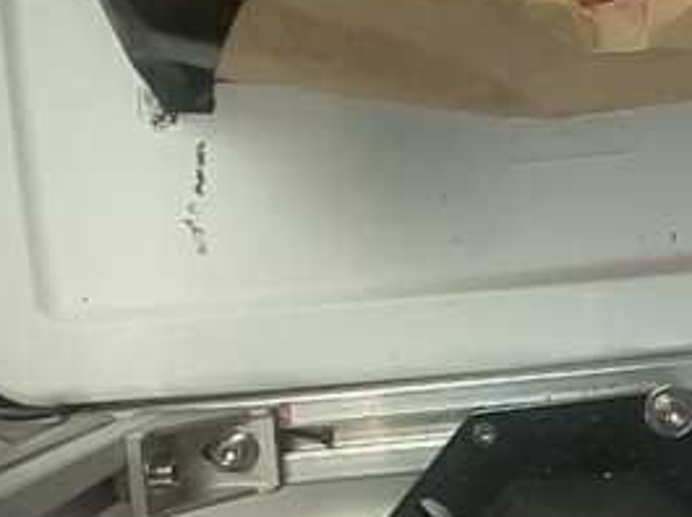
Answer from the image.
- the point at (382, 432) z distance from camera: 11.2 inches
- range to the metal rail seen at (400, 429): 11.2 inches
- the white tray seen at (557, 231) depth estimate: 11.0 inches
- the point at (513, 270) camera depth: 11.0 inches
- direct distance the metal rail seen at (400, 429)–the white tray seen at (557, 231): 3.3 inches
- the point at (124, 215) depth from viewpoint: 11.9 inches
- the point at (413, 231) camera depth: 11.3 inches
